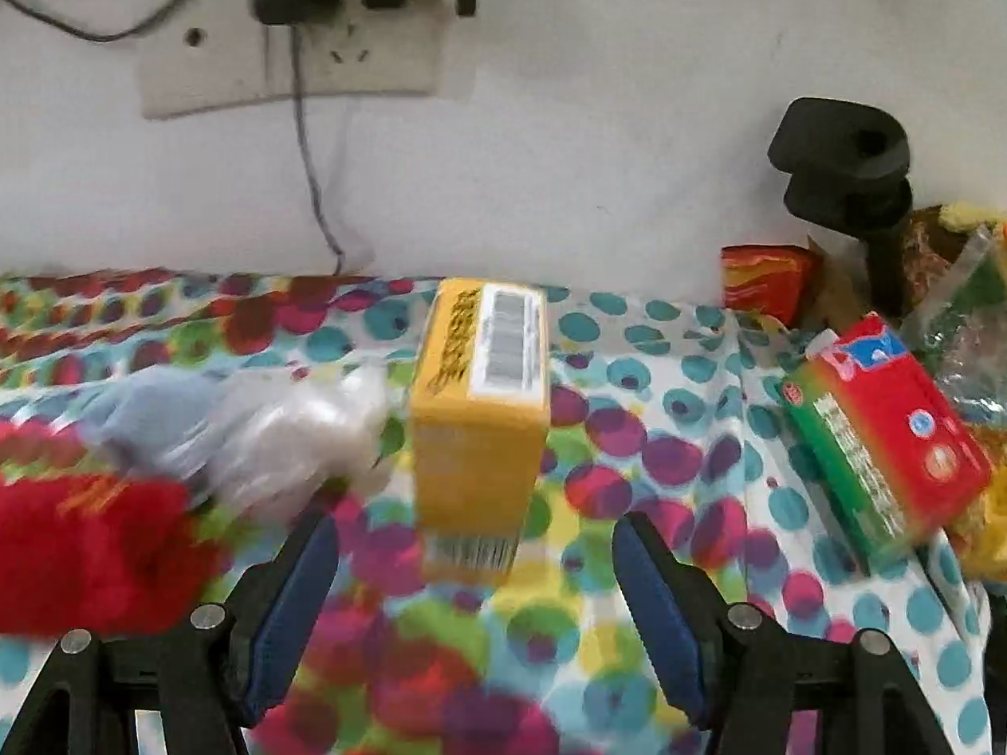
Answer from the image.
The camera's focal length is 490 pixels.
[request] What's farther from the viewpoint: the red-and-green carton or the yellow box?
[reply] The red-and-green carton.
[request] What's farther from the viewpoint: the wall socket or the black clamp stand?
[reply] The wall socket.
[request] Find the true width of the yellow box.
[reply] About 30 mm.
